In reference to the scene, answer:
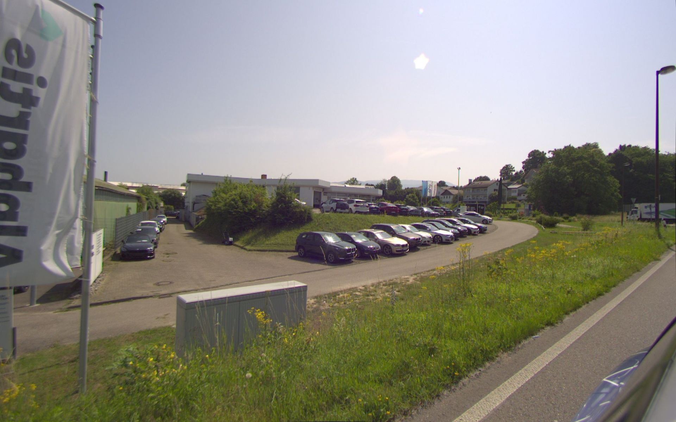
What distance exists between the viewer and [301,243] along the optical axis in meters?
23.0

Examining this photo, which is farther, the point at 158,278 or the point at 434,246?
the point at 434,246

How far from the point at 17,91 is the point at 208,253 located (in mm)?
20989

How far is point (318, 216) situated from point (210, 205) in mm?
14271

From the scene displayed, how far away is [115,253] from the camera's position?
2278cm

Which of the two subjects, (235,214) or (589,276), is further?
(235,214)

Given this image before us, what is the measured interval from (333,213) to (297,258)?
9926 millimetres

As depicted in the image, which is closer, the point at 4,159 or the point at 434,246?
the point at 4,159

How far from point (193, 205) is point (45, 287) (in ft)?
157

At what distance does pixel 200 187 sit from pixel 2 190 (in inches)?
2525

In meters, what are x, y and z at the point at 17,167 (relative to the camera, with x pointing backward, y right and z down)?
(-4.26, -3.85, -0.46)

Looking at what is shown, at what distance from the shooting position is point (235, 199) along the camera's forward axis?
32.2 metres

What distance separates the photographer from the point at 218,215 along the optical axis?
115 ft

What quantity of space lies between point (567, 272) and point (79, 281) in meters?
16.9

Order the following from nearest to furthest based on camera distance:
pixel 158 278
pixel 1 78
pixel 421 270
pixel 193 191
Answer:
pixel 1 78 → pixel 158 278 → pixel 421 270 → pixel 193 191

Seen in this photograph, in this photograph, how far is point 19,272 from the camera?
169 inches

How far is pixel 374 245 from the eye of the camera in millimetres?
22832

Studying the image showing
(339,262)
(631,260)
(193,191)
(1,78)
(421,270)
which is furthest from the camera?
(193,191)

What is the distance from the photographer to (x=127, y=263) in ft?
64.3

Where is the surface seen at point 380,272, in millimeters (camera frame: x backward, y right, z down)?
(-17757, 2369, 3178)

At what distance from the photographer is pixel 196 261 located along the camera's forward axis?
20.7 metres

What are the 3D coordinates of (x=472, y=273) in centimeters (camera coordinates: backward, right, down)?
(-1670, 664, 306)

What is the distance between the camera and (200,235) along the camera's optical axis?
3760 centimetres
